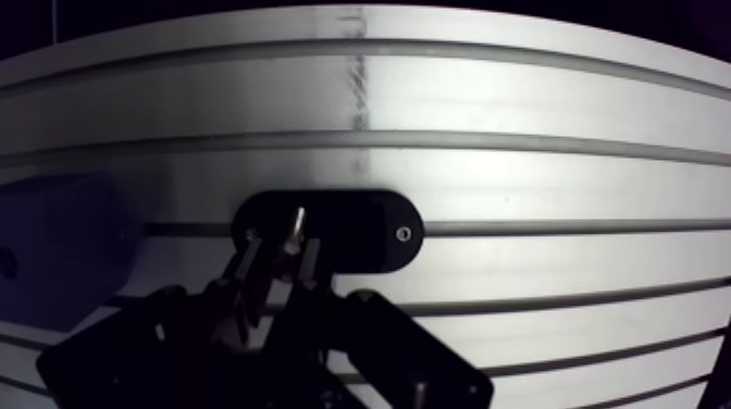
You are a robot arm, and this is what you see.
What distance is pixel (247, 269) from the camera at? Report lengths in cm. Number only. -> 14.8
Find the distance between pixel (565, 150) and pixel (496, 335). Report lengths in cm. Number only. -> 12.3
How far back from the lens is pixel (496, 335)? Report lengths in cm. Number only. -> 24.9
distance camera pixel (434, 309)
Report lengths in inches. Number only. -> 9.8
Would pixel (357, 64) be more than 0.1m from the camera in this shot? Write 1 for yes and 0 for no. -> 1
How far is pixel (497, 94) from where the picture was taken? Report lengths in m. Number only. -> 0.215
